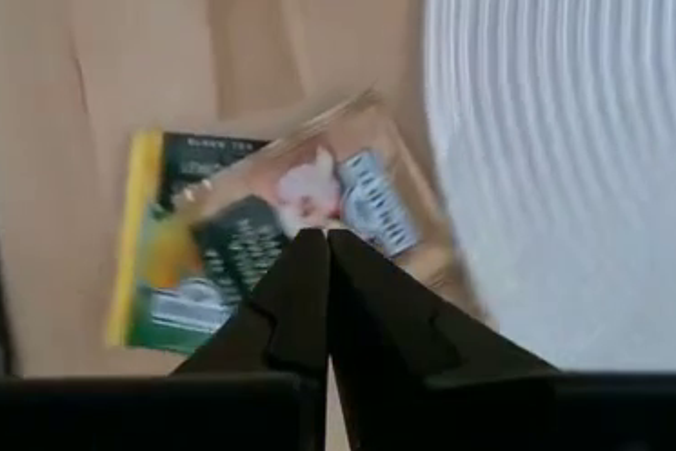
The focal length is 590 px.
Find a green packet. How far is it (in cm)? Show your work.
Pixel: (177, 297)
Endpoints: (169, 350), (199, 136)
Size in the image = √((199 - 169)² + (350 - 136)²) = 216 px
True size ≈ 7.3 cm
Distance = focal length × true size / size in the image = 590 × 7.3 / 216 = 19.9 cm
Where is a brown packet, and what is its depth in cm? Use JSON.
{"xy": [333, 177], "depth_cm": 18.8}
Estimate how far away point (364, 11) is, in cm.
19.4
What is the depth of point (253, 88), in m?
0.203
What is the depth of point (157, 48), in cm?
21.5
